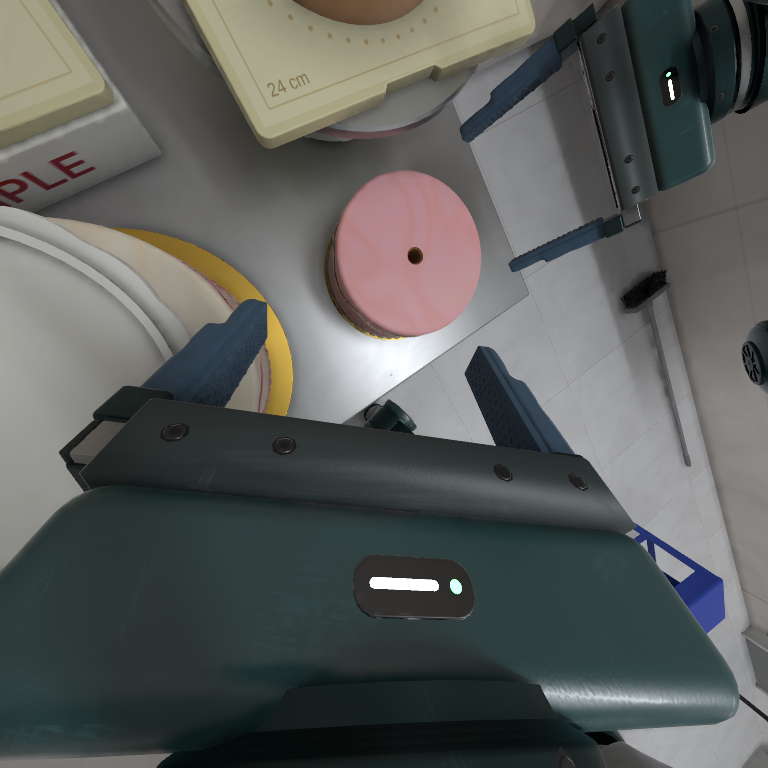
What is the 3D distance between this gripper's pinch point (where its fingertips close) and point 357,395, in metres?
0.206

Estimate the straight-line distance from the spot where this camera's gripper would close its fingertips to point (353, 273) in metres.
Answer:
0.131

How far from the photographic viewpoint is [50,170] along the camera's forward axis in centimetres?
22.0

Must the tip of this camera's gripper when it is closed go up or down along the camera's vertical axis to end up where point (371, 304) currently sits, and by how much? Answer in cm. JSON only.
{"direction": "up", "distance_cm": 5.1}

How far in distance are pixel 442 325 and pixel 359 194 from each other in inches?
5.50

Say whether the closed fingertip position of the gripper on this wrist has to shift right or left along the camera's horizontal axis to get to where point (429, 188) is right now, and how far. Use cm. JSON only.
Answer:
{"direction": "right", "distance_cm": 4.7}

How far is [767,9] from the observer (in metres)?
0.137

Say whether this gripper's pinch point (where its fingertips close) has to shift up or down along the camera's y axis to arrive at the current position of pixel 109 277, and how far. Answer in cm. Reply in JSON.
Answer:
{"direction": "up", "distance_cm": 2.8}

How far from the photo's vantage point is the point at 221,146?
27.6cm

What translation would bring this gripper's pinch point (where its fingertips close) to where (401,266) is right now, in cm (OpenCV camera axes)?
(2.1, -8.8, 11.5)

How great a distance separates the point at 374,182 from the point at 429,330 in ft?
0.459

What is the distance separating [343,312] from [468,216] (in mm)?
161

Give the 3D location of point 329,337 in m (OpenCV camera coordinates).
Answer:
(-0.064, -0.055, 0.332)

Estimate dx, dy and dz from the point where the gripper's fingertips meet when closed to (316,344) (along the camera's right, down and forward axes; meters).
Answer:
(-0.074, -0.023, 0.178)

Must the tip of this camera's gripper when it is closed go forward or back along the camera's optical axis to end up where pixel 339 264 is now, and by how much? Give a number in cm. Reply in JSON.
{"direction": "forward", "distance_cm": 10.0}

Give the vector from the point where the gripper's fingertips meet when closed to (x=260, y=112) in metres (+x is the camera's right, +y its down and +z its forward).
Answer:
(-0.075, -0.152, 0.030)

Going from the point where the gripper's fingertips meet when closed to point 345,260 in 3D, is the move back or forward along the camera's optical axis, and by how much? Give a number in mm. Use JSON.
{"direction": "forward", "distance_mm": 100}

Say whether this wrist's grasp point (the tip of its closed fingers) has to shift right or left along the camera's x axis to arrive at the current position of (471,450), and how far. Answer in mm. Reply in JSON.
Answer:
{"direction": "right", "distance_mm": 26}

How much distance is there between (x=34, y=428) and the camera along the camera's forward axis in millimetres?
135

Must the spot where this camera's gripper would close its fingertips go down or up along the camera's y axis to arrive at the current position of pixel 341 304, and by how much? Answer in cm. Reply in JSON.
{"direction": "up", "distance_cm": 6.5}
